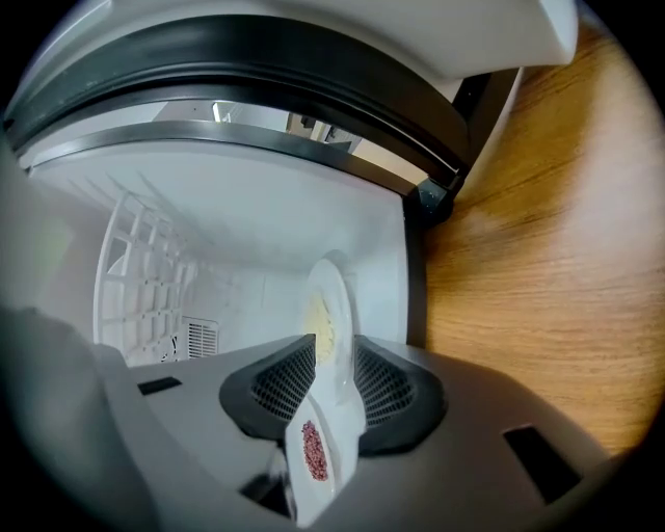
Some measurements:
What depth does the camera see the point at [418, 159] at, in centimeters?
about 7.1 cm
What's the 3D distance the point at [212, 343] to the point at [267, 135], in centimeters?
about 29.1 cm
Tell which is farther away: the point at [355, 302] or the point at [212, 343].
the point at [212, 343]
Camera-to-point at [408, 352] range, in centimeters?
about 8.0 cm
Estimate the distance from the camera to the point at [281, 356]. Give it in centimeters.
about 7.3 cm
